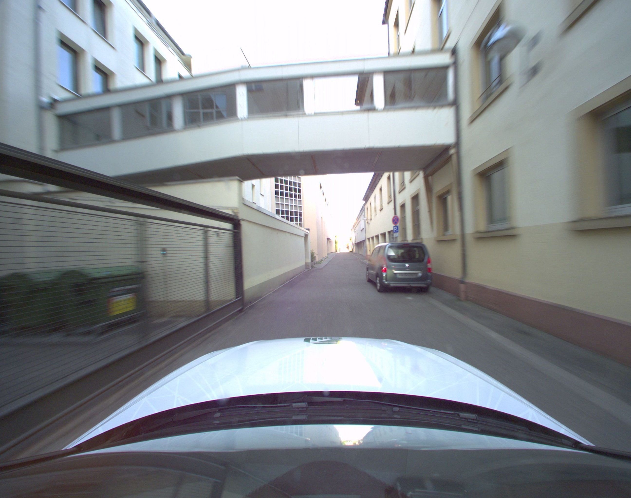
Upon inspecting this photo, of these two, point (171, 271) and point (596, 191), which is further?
point (171, 271)

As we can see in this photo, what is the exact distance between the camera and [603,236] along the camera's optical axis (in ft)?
10.3

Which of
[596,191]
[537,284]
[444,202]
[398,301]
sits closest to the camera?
[596,191]

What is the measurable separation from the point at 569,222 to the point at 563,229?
17cm

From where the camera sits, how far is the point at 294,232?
13.3m

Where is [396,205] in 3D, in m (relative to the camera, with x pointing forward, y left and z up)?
(14.75, -4.81, 2.58)

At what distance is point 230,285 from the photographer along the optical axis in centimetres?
618

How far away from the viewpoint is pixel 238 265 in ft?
19.8

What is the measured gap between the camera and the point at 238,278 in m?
6.06

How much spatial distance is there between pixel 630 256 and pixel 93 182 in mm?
6232

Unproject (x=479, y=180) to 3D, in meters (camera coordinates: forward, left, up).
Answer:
(5.98, -4.05, 1.69)

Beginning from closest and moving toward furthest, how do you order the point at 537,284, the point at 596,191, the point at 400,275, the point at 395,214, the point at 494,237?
1. the point at 596,191
2. the point at 537,284
3. the point at 494,237
4. the point at 400,275
5. the point at 395,214

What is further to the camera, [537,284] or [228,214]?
[228,214]

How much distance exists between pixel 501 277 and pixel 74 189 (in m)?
7.23

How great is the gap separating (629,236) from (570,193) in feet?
3.10

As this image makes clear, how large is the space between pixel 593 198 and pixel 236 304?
671 cm

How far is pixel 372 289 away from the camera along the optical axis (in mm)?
8891

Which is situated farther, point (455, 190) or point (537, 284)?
point (455, 190)

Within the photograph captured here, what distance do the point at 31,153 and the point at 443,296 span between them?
335 inches

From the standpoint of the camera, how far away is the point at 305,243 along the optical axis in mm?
18887

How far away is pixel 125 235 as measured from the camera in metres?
6.51

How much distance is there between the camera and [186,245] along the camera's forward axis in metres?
6.32

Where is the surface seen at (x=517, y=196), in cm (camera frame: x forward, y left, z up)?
(465, -388, 100)
